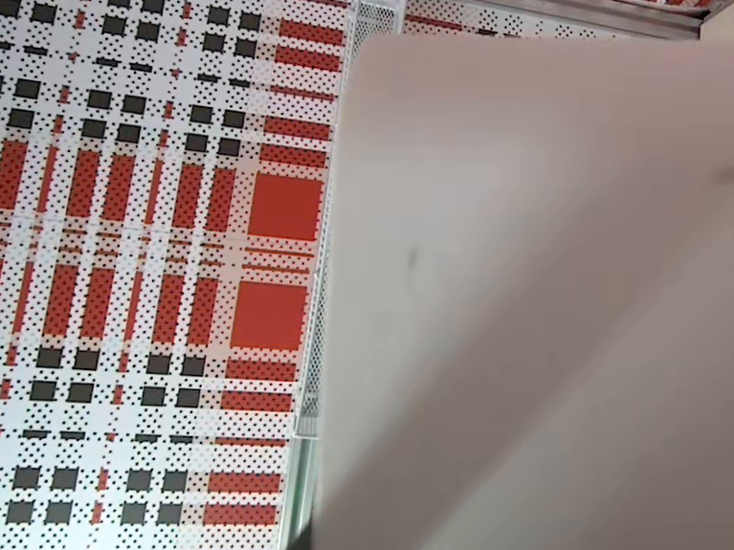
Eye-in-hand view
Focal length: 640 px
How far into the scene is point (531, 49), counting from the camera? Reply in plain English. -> 7.8 centimetres from the camera.
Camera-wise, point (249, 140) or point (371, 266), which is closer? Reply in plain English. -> Point (371, 266) is in front.
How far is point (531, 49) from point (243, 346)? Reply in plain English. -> 73.4 centimetres
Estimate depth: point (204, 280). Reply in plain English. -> Maybe 79.2 centimetres.
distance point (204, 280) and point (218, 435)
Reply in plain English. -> 15.5 centimetres
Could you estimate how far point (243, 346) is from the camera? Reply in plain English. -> That's 79.2 centimetres.
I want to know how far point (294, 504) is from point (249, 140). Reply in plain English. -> It comes to 37.6 centimetres.
